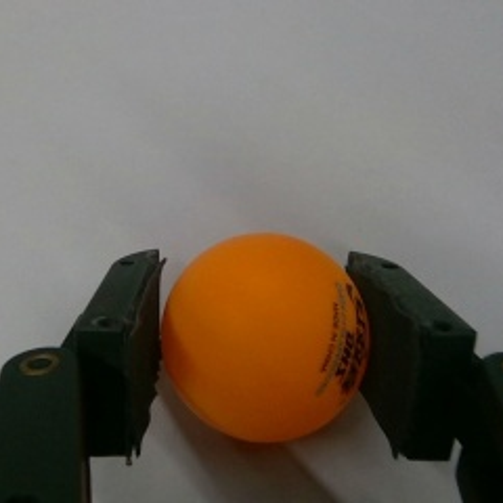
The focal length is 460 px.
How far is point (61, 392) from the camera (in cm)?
5.8
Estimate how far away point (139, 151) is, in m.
0.135
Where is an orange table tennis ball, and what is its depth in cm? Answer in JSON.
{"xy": [265, 323], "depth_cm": 6.6}
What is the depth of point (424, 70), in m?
0.147
